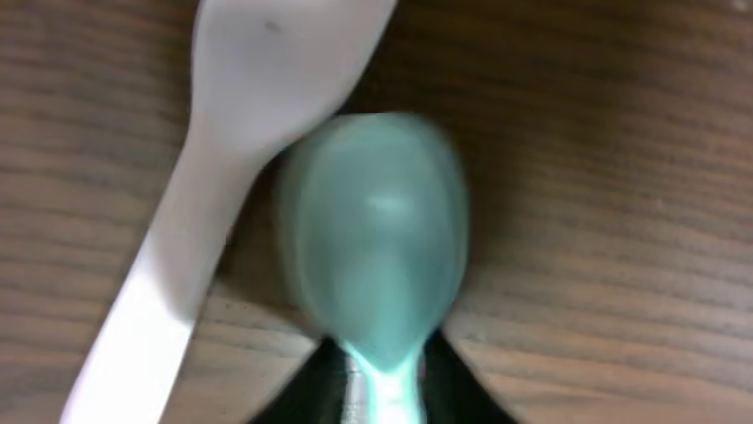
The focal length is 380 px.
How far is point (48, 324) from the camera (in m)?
0.089
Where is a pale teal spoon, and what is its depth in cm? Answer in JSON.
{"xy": [374, 205], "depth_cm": 7.2}
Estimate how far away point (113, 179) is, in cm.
7.3
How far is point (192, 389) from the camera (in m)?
0.101
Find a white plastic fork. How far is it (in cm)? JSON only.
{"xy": [284, 51], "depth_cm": 6.0}
